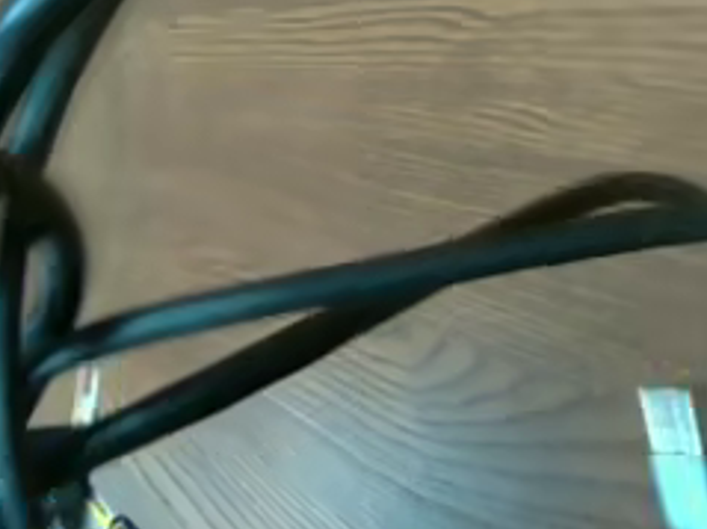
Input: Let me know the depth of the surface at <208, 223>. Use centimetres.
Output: 68.5 cm
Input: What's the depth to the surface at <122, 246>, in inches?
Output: 33.0 in
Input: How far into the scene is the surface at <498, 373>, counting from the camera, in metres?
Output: 0.422 m
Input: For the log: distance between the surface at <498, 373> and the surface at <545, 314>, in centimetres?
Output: 4.0 cm
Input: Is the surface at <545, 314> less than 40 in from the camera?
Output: Yes
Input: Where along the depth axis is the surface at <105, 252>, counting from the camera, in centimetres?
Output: 88.6 cm
